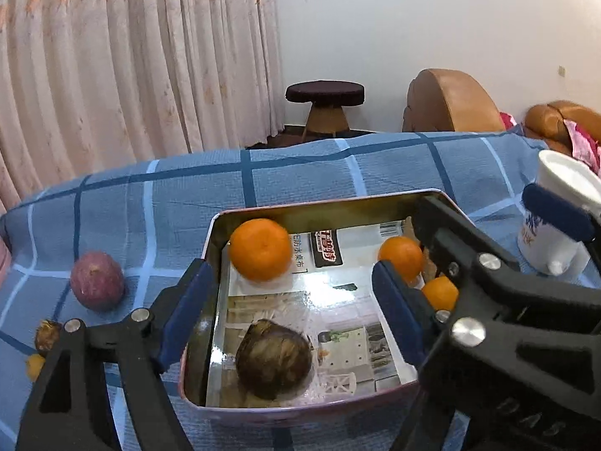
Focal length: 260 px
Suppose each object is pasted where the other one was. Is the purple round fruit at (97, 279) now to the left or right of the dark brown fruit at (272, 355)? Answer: right
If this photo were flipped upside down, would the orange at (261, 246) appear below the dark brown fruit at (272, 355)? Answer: yes
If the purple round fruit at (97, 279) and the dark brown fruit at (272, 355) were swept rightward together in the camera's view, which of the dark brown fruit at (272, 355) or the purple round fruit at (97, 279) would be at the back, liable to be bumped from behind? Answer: the purple round fruit
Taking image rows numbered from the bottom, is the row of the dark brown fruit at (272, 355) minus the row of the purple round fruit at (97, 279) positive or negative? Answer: negative
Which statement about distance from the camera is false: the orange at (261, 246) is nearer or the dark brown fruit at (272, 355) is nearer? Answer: the orange is nearer
